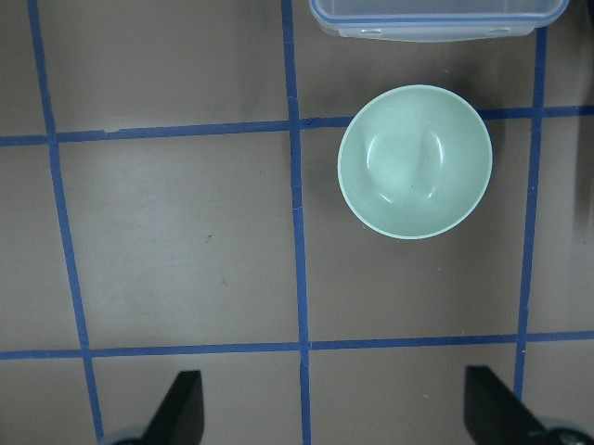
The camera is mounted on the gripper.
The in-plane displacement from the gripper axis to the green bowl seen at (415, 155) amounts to 4.0 in to the right and 3.8 in up.
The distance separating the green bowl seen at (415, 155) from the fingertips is 12.3 in.
